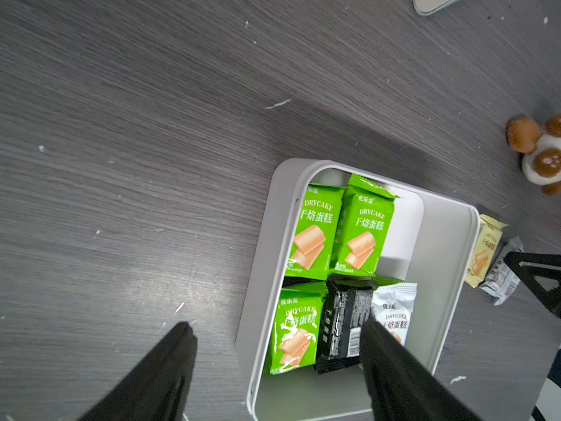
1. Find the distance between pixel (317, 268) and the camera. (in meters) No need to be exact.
~0.19 m
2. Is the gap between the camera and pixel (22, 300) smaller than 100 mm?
no
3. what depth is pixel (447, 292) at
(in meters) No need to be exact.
~0.23 m
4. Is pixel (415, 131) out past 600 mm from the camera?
no
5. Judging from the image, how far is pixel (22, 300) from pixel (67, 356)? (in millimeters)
~49 mm
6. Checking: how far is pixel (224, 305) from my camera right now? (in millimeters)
~203 mm
